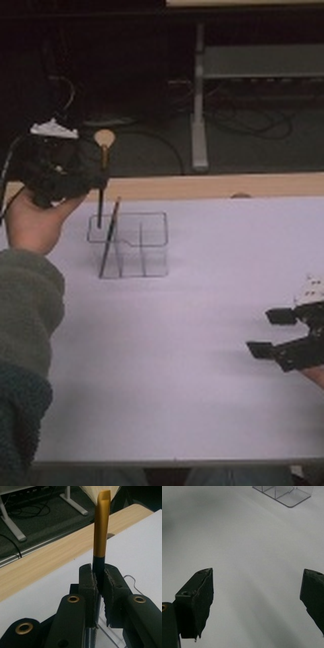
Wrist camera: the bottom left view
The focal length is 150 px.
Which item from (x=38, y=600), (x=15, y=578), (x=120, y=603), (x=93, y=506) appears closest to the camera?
(x=120, y=603)

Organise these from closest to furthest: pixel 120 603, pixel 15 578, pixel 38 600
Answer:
pixel 120 603 → pixel 38 600 → pixel 15 578

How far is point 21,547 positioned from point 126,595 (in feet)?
4.335

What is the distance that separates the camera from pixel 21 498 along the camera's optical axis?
171.8cm

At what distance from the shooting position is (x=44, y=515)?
5.127ft

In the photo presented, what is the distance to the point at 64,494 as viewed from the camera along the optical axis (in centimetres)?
179.5

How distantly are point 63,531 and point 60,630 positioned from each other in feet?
4.708

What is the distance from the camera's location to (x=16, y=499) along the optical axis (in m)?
1.692

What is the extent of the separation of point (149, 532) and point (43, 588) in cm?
34.7

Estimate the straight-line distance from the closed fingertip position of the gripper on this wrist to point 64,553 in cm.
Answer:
29.3

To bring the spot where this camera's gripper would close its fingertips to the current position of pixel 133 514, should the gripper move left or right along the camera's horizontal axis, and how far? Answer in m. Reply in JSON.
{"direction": "right", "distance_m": 0.180}

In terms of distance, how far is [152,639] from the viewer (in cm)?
4.9

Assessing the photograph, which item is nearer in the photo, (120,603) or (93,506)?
(120,603)

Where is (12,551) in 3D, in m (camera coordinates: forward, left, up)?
(1.254, 0.581, 0.134)

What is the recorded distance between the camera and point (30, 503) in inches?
66.00

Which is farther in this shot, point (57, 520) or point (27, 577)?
point (57, 520)

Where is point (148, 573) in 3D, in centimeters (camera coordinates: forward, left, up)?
(34.5, -16.0, -1.5)

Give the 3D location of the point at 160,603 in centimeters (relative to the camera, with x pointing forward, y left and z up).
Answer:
(30.0, -16.5, -7.7)

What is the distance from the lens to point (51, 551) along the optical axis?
1.318 ft

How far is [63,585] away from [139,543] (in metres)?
0.244

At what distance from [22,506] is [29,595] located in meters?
1.608

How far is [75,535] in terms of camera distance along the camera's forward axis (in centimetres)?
44.4

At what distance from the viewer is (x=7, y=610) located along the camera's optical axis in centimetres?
27.6

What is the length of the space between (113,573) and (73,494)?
1.993 m

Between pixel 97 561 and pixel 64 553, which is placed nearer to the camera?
pixel 97 561

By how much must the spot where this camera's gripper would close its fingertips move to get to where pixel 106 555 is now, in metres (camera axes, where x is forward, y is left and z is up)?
(0.259, -0.052, 0.036)

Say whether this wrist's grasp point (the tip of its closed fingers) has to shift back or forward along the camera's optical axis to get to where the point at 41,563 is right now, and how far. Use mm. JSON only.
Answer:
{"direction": "forward", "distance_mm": 261}
